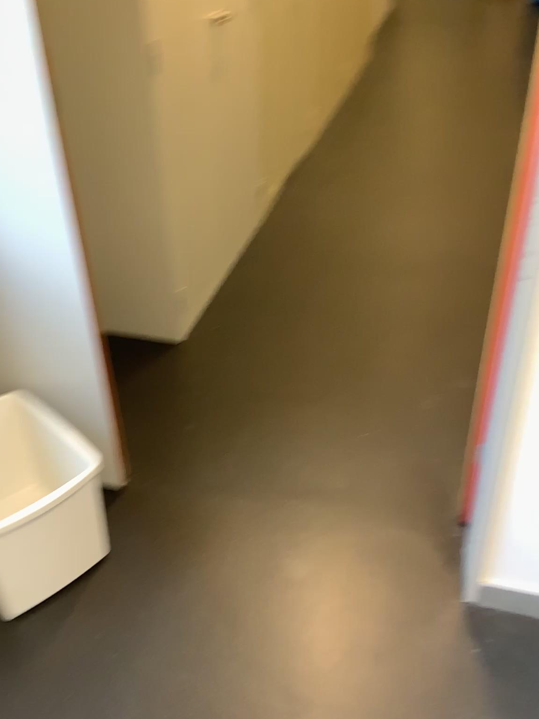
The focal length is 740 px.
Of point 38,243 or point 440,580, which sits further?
point 440,580

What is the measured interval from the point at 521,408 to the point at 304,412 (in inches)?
38.8

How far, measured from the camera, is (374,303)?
9.25 ft

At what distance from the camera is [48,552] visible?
5.63 feet

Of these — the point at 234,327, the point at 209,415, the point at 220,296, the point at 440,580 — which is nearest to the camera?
the point at 440,580

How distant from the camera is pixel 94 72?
2.13m

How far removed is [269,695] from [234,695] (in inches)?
2.9

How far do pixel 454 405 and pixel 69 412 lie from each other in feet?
3.81

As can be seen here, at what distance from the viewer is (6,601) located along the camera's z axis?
65.3 inches

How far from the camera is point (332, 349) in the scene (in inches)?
101

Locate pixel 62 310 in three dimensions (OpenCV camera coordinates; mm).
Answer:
(-483, -114, 1729)

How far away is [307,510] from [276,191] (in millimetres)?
2118

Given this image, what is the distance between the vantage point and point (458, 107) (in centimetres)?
476

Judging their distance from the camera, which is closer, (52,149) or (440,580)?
(52,149)

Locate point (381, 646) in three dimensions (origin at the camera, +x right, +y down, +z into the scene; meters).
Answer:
(0.24, 0.63, 1.65)

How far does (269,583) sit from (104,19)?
1.56m

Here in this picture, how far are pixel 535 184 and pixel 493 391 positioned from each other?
43 centimetres

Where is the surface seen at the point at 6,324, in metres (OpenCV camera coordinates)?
(-0.64, -0.08, 1.80)

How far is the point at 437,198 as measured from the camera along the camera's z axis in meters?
3.61

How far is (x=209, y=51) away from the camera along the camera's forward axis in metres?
2.59

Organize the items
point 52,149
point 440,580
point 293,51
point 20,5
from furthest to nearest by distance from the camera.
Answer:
point 293,51 → point 440,580 → point 52,149 → point 20,5

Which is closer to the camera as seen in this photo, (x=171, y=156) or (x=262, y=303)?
(x=171, y=156)

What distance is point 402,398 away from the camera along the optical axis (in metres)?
2.35
